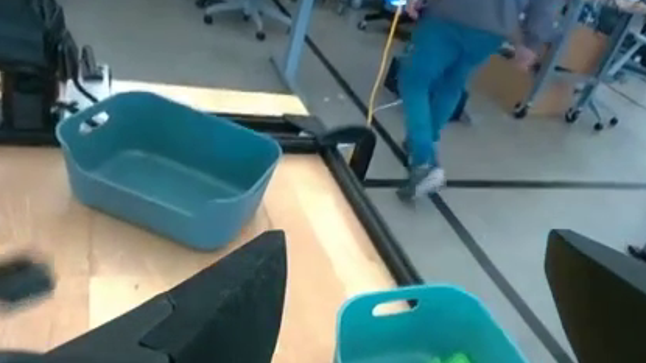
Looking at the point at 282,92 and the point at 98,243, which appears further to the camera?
the point at 282,92

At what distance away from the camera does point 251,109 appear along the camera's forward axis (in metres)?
0.809

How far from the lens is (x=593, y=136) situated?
3501mm

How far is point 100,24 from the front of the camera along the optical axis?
2.986 m

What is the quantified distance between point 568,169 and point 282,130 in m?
2.669

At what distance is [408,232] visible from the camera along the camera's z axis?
6.638 feet

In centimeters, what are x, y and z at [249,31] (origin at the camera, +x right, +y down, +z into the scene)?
(-49.8, -103.2, 349.2)

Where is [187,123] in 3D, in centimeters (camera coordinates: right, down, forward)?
(-15.5, -6.7, 59.7)

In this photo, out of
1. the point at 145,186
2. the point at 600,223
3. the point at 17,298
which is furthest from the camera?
the point at 600,223

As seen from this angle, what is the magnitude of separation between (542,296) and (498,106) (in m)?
1.923

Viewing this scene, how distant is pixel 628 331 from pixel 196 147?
22.40 inches

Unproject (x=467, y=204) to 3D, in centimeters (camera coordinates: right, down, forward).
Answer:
(68.0, 10.9, 231.8)

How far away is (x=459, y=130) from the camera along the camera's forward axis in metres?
2.989

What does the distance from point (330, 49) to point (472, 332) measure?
336.5cm

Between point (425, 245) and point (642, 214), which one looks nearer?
point (425, 245)

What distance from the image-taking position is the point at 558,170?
2.869m

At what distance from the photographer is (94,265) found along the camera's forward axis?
474 mm

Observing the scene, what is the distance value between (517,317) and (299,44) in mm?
1884

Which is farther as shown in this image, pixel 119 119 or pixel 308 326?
pixel 119 119

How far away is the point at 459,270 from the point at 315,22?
2.767 meters

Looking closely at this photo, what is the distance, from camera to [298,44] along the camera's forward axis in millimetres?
2879

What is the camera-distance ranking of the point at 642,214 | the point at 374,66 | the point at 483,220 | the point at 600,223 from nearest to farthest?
the point at 483,220 → the point at 600,223 → the point at 642,214 → the point at 374,66

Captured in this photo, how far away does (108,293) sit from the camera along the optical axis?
45.3 cm
